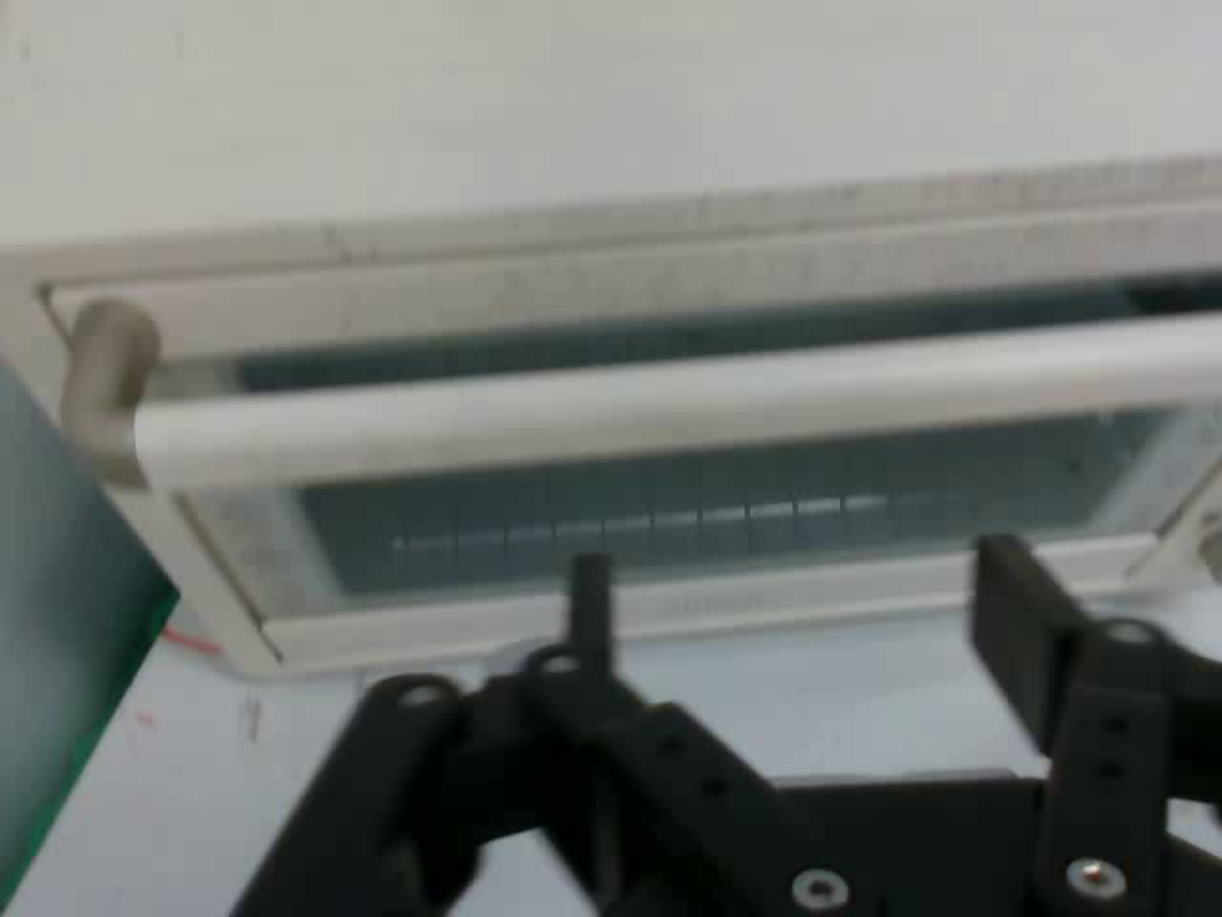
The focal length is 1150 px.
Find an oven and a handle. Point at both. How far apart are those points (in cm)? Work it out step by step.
Oven: at (573, 113), depth ≈ 30.9 cm
Handle: at (671, 404), depth ≈ 29.1 cm
Difference across the image ≈ 8.2 cm
Depth difference = 30.9 - 29.1 = 1.8 cm
Total distance = sqrt(difference across the image^2 + depth difference^2) = sqrt(8.2^2 + 1.8^2) = 8.4 cm
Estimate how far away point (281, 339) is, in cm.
31.9
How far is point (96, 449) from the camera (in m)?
0.278
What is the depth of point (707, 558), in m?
0.576
